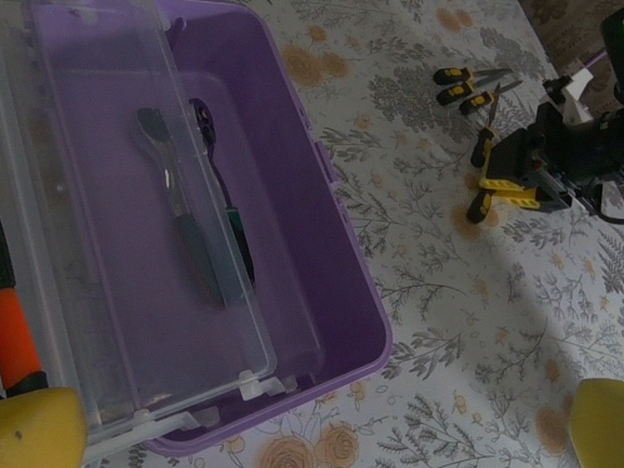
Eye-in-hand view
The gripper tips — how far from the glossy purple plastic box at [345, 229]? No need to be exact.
Something like 21 centimetres.

